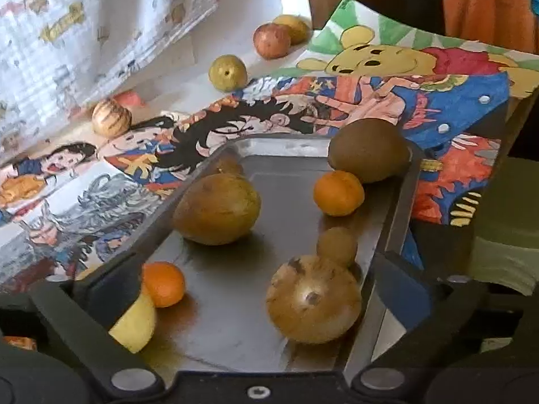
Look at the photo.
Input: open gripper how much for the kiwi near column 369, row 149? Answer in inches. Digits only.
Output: 2.5
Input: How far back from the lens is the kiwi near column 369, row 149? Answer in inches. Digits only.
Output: 12.7
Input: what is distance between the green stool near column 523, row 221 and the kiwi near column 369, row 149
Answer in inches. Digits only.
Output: 18.2
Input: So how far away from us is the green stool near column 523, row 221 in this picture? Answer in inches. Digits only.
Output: 23.6
